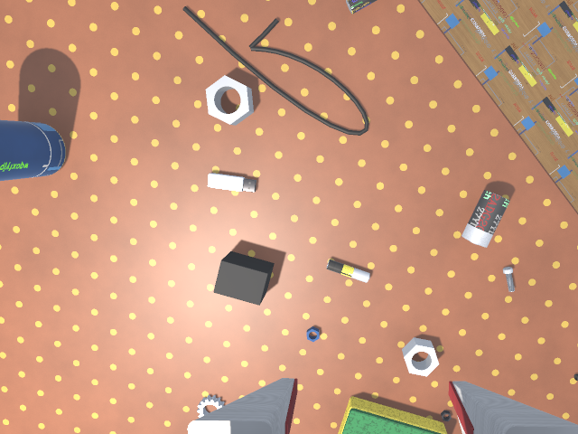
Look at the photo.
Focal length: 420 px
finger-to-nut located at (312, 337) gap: 32.1 cm
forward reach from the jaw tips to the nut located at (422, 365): 28.9 cm
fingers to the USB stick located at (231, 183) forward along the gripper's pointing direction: 28.6 cm
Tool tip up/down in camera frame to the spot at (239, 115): Up
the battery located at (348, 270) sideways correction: 0.5 cm to the left
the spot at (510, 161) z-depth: 41.1 cm
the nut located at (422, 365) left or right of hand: Right
